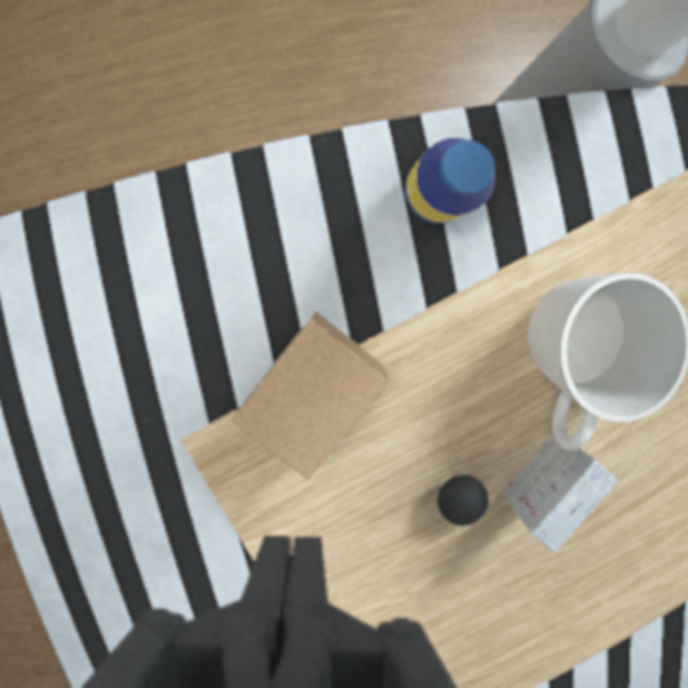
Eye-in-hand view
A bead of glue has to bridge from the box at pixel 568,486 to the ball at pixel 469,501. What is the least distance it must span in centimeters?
Approx. 1.6 centimeters
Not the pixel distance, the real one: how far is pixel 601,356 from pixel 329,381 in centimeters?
Approx. 22.3 centimeters
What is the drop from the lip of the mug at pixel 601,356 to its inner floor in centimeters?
Approx. 8.9 centimeters
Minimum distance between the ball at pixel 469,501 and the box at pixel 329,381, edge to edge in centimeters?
Approx. 9.2 centimeters
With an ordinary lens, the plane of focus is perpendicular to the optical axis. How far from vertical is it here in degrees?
Approx. 83 deg
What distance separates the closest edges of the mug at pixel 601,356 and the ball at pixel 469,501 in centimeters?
Approx. 6.4 centimeters
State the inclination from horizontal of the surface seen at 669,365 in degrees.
Approx. 87 deg
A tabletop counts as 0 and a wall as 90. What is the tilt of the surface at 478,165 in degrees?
Approx. 0 deg
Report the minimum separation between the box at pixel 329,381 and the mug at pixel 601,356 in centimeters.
Approx. 10.8 centimeters
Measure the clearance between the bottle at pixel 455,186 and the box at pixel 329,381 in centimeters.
Approx. 10.2 centimeters
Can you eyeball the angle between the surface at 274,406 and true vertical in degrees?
Approx. 90 deg
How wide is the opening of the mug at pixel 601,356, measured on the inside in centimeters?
Approx. 9.0 centimeters
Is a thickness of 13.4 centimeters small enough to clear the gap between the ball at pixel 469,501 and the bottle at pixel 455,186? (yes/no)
Yes
